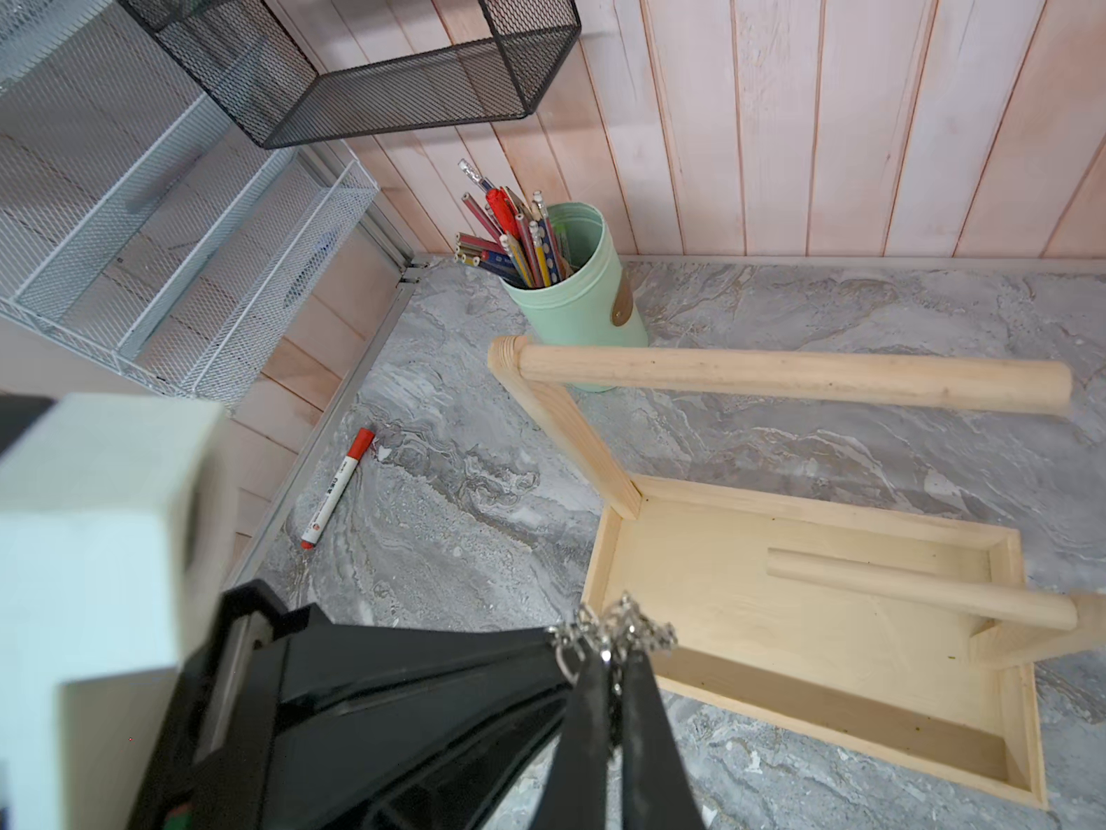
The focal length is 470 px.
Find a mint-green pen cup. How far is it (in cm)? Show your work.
Location: (585, 313)
Edges: (518, 305), (621, 267)
Apparent span = sqrt((621 - 518)**2 + (305 - 267)**2) = 110 px
True span ~ 9.9 cm
Depth = focal length * true span / apparent span = 470 * 9.9 / 110 = 42.3 cm
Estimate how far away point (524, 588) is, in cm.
45.7
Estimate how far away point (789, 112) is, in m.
0.427
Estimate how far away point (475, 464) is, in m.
0.545
